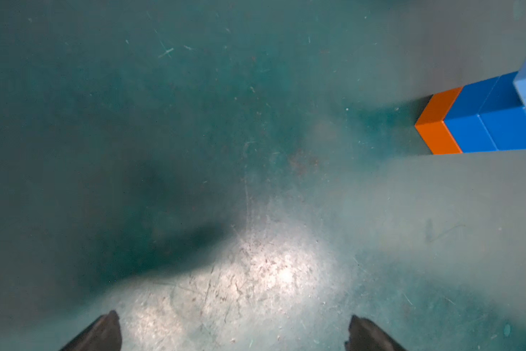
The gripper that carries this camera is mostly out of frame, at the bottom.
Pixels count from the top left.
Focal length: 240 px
What's the lateral misalignment of the small blue brick near (463,123) relative to the jaws?
right: 14.1 centimeters
Relative to my fingertips, how far to the side is the orange brick near (430,126)?
right: 13.5 centimeters
How far forward along the approach axis does the small blue brick near (463,123) sit relative to the gripper's fingertips?
~8.9 centimeters
camera view, up or down, to get the fingers pointed at the small blue brick near (463,123)
up
